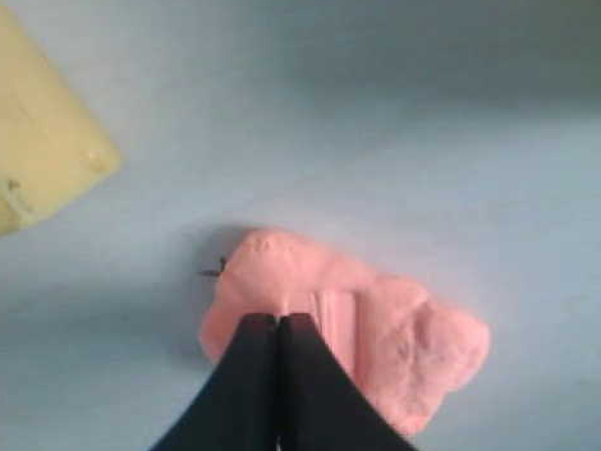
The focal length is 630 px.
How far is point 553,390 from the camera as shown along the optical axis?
0.149 metres

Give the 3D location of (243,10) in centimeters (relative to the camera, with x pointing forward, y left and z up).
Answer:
(12.0, 1.1, 4.2)

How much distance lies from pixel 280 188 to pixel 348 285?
2.5 cm

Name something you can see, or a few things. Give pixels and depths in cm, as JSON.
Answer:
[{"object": "lumpy clay", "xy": [402, 337], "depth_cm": 13.1}]

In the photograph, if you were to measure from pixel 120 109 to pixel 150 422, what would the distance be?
0.087m

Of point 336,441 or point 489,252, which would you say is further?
point 489,252

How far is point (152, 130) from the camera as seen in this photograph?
0.133 m

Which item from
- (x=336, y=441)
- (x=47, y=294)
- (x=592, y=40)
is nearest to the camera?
(x=336, y=441)

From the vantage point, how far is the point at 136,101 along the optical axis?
13.1 cm

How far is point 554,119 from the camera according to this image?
122mm

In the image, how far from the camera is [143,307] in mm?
155

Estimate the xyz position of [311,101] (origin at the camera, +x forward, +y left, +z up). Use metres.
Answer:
(0.126, -0.002, 0.025)

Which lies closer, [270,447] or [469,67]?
[270,447]

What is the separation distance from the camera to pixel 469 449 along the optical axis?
0.160 meters

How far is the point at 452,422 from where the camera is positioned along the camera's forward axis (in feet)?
0.515

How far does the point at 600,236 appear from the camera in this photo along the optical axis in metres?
0.131

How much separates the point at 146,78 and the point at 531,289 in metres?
0.093
